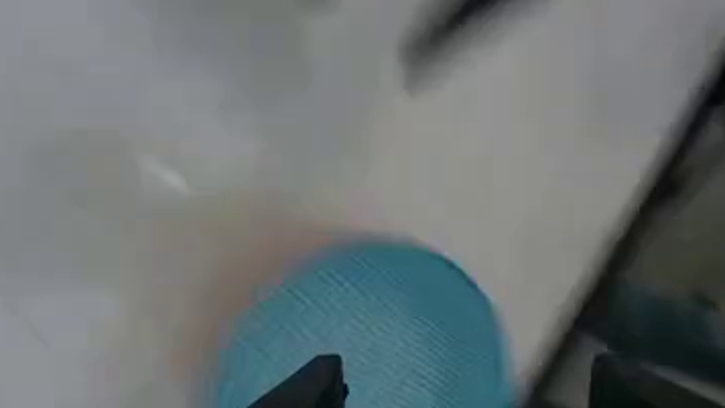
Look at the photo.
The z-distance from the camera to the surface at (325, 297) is 9.2 in.
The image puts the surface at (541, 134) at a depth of 13.1 in.
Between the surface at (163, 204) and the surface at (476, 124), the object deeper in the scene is the surface at (476, 124).
